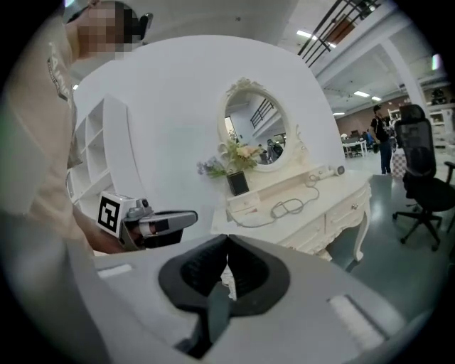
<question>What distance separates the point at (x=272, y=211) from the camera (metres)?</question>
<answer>0.458 m.</answer>
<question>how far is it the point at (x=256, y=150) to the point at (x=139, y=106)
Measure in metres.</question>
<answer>1.023 m.</answer>
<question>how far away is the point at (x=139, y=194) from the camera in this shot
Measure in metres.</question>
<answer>0.658 m.</answer>
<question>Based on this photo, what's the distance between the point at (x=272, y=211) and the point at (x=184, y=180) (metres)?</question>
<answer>0.593 m.</answer>
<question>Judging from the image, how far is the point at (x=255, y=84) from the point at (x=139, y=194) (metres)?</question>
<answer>1.176 m.</answer>
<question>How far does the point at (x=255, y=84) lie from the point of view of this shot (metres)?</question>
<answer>0.614 m.</answer>
